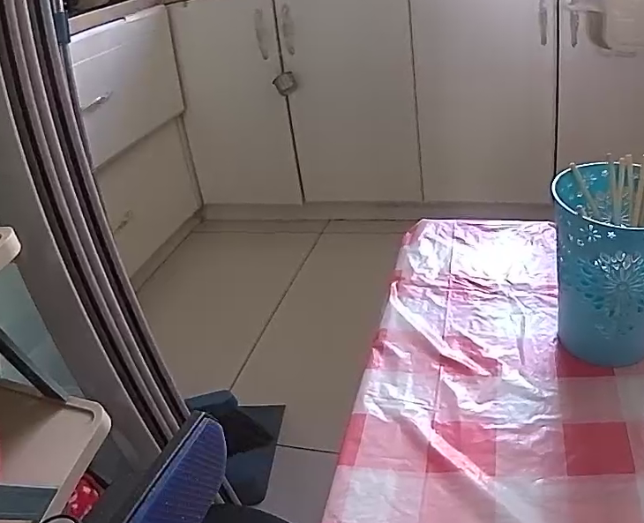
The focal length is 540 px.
1. Estimate the distance between the camera and the table at (604, 485).
a. 57 centimetres b. 34 centimetres
b.
2. How far away does the blue basket at (624, 270) sit from the point where this was shot?
a. 59 centimetres b. 143 centimetres c. 92 centimetres d. 38 centimetres
d.
3. Which has more distance from the camera: the surface at (186, 99) or the surface at (447, 71)?
a. the surface at (447, 71) b. the surface at (186, 99)
b.
4. Depth reading at the surface at (21, 73)?
a. 37 centimetres b. 18 centimetres c. 25 centimetres
a.
5. How much distance separates the camera from the surface at (258, 180)?
a. 167 centimetres b. 81 centimetres c. 344 centimetres d. 708 centimetres
a.
6. Looking at this photo, what's the depth of the surface at (183, 140)?
a. 701 centimetres b. 1447 centimetres c. 165 centimetres d. 340 centimetres
c.
7. In this picture, how far from the camera is the surface at (147, 377)?
a. 31 centimetres b. 54 centimetres c. 11 centimetres d. 18 centimetres
b.
8. Distance of the surface at (318, 299) from the lens?
a. 237 centimetres b. 414 centimetres c. 78 centimetres d. 136 centimetres
d.
